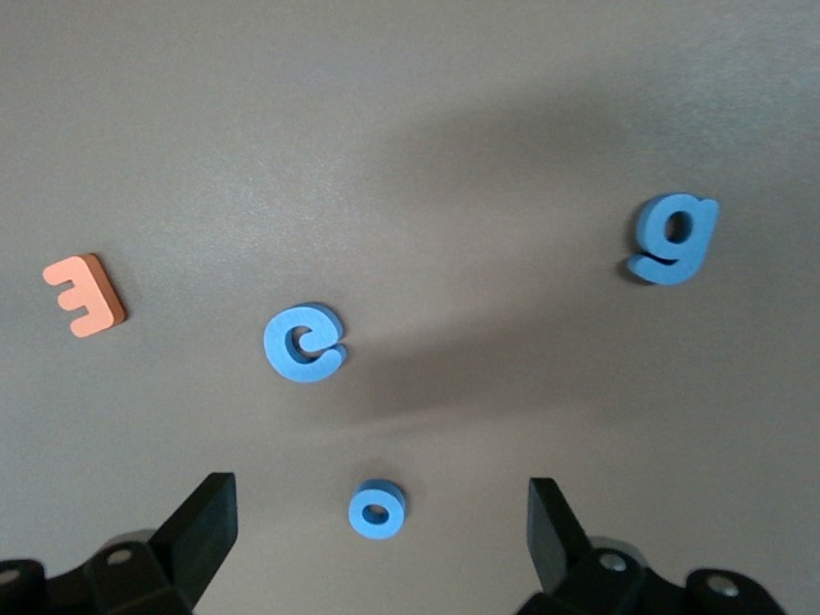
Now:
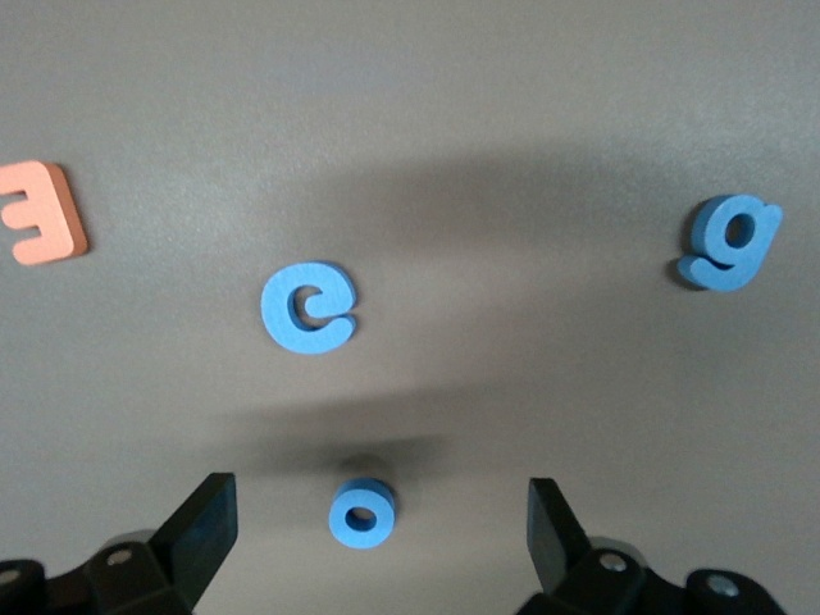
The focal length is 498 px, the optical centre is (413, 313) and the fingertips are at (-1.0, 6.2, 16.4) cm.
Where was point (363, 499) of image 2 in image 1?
[376, 498]
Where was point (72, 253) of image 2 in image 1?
[113, 323]
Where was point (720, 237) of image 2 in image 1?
[661, 235]
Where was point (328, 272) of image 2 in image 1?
[314, 313]
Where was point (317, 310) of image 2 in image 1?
[310, 345]
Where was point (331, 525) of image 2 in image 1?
[350, 520]
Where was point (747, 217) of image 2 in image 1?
[684, 214]
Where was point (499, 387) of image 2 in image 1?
[480, 393]
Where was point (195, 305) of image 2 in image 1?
[214, 351]
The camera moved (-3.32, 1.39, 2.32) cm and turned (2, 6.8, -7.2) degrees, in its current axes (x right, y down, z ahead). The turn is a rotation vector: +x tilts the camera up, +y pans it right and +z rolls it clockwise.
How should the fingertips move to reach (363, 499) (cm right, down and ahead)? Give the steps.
Same point in image 1: (376, 498)
Lens distortion: small
Corrected for the turn = (376, 498) rotated by (-2, -6.8, 7.2) degrees = (290, 512)
Disparity in x = 290 - 363 = -73 px
Pixels from centre = 290 - 413 = -123 px
Depth = (focal length * move right - pixels from centre * move ahead) / disparity = (498 * (-3.32) - (-123) * 2.32) / (-73) = (-1653.36 - (-285.36)) / (-73) = -1368 / (-73) = 18.7 cm
Right of the camera = (x - centre x) * depth / focal length = (363 - 413) * 18.7 / 498 = -1.9 cm
Down from the camera = (y - centre y) * depth / focal length = (499 - 313) * 18.7 / 498 = 7.0 cm
From the fingertips = (right, down, depth) - fingertips = (-1.9, 7.0, 18.7) - (-1.0, 6.2, 16.4) = (-0.9, 0.8, 2.3) cm
Between the fingers? no
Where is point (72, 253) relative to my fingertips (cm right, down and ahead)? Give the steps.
Same point in image 1: (113, 323)
Lens distortion: small
Corrected for the turn = (113, 323) rotated by (-2, -6.8, 7.2) degrees = (26, 297)
Disparity in x = 26 - 72 = -46 px
Pixels from centre = 26 - 413 = -387 px
Depth = (focal length * move right - pixels from centre * move ahead) / disparity = (498 * (-3.32) - (-387) * 2.32) / (-46) = (-1653.36 - (-897.84)) / (-46) = -755.52 / (-46) = 16.4 cm
Right of the camera = (x - centre x) * depth / focal length = (72 - 413) * 16.4 / 498 = -11.2 cm
Down from the camera = (y - centre y) * depth / focal length = (253 - 313) * 16.4 / 498 = -2.0 cm
From the fingertips = (right, down, depth) - fingertips = (-11.2, -2.0, 16.4) - (-1.0, 6.2, 16.4) = (-10.2, -8.2, 0.0) cm
Between the fingers? no
